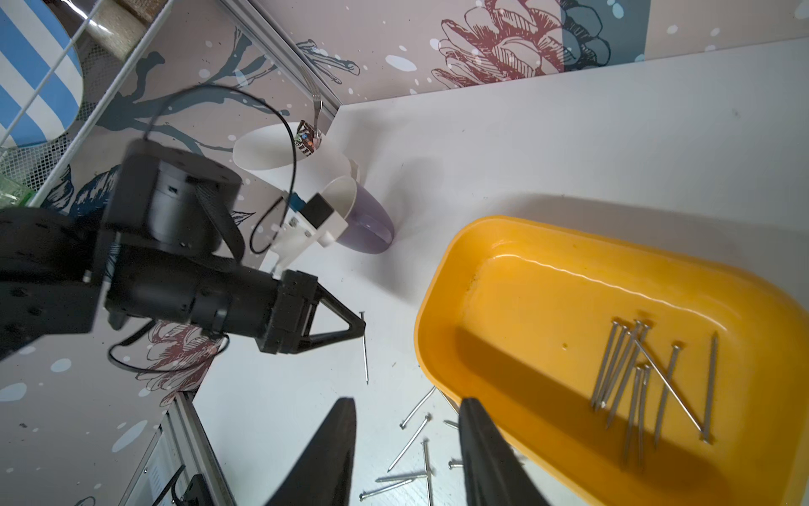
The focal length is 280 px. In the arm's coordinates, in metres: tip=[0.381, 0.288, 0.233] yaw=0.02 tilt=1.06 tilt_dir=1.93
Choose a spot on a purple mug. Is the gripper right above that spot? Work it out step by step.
Purple mug: pixel (365, 219)
Where the gripper would land: (530, 415)
Error right in the picture ≈ -0.138 m
Error up in the picture ≈ 0.197 m
Picture right, in the arm's axes = (cos(yaw), sin(yaw)) = (cos(0.02), sin(0.02)) = (1.000, 0.020)
Picture up, in the arm's axes = (-sin(yaw), cos(yaw)) = (-0.020, 1.000)
Move = error right · picture right + error up · picture up = -0.138 · (1.000, 0.020) + 0.197 · (-0.020, 1.000) = (-0.142, 0.194) m
Goal = tip + move = (0.381, 0.288) + (-0.142, 0.194) = (0.239, 0.482) m
Distance to move = √((-0.142)² + 0.194²) = 0.240 m
Lined up (within 0.02 m)? 0.240 ≥ 0.02, so no
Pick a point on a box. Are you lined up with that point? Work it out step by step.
Box: pixel (525, 297)
Where the gripper would land: (530, 415)
Error right in the picture ≈ 0.015 m
Error up in the picture ≈ 0.101 m
Picture right, in the arm's axes = (cos(yaw), sin(yaw)) = (cos(0.02), sin(0.02)) = (1.000, 0.020)
Picture up, in the arm's axes = (-sin(yaw), cos(yaw)) = (-0.020, 1.000)
Move = error right · picture right + error up · picture up = 0.015 · (1.000, 0.020) + 0.101 · (-0.020, 1.000) = (0.013, 0.101) m
Goal = tip + move = (0.381, 0.288) + (0.013, 0.101) = (0.394, 0.389) m
Distance to move = √(0.013² + 0.101²) = 0.102 m
Lined up (within 0.02 m)? 0.102 ≥ 0.02, so no
